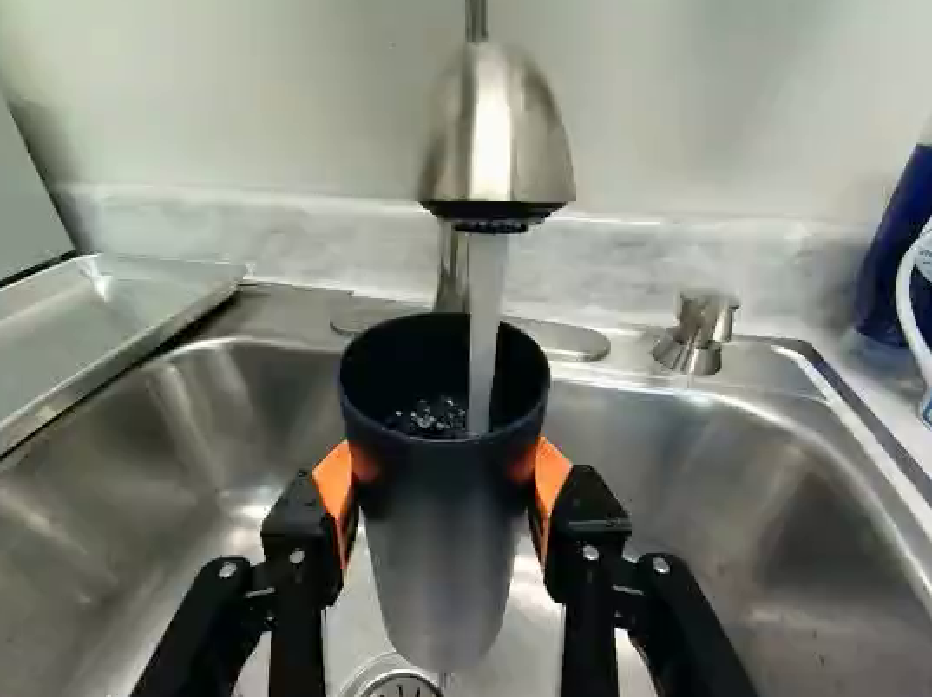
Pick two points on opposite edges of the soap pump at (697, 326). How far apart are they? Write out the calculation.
Physical span ≈ 6.8 cm
Opposite edges: (681, 372), (712, 289)
Span in pixels = √((712 − 681)² + (372 − 289)²) = 89 px
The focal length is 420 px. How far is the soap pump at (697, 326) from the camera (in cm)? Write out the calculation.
Distance from the camera = focal length × physical span / span in pixels = 420 × 6.8 / 89 = 32.1 cm
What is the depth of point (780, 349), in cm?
36.7
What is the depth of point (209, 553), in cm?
41.8
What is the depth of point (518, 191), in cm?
11.6
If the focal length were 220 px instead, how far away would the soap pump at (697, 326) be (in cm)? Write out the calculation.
Distance from the camera = focal length × physical span / span in pixels = 220 × 6.8 / 89 = 16.8 cm
